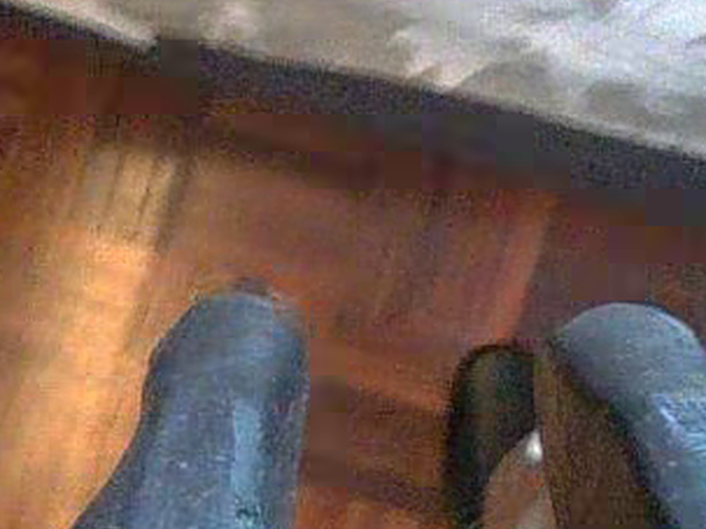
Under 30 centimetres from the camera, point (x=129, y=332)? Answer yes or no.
No.
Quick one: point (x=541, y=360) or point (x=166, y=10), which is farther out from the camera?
Point (x=166, y=10).
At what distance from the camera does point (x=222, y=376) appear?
8.0 centimetres.
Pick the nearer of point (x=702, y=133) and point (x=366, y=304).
Point (x=702, y=133).
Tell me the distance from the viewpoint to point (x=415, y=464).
66.5 centimetres.
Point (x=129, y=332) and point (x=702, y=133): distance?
45.1 centimetres.
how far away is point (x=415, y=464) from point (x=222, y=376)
60.3 centimetres.
